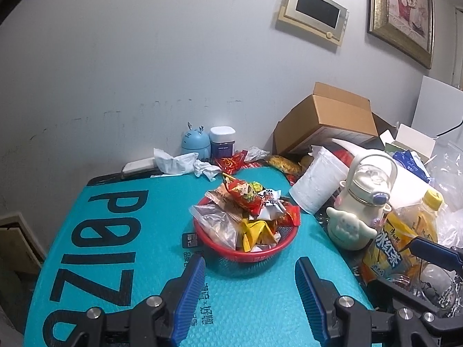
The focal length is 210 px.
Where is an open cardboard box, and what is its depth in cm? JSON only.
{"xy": [332, 120], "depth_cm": 46.5}
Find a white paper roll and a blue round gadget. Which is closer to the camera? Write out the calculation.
White paper roll: pixel (315, 188), depth ≈ 42.3 cm
Blue round gadget: pixel (195, 143), depth ≈ 54.8 cm
Depths: 42.3 < 54.8
Answer: white paper roll
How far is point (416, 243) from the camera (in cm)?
15.1
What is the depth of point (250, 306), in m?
0.289
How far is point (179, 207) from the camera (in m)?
0.452
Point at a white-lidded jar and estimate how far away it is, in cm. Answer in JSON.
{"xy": [222, 141], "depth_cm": 57.6}
